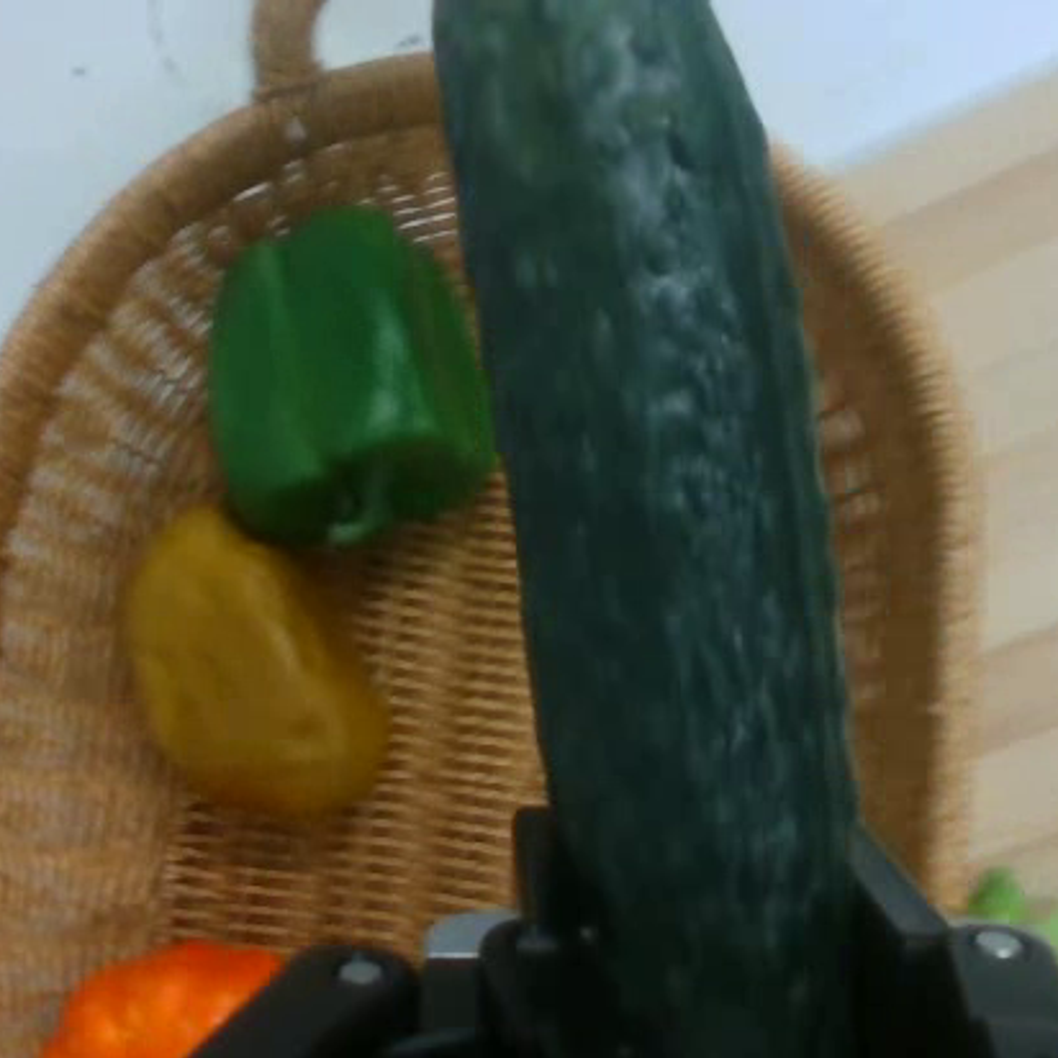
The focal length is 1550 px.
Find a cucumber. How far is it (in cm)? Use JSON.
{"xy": [625, 255], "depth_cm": 13.2}
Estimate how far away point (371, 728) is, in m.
0.41
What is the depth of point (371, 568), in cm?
44.3
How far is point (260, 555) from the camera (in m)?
0.41
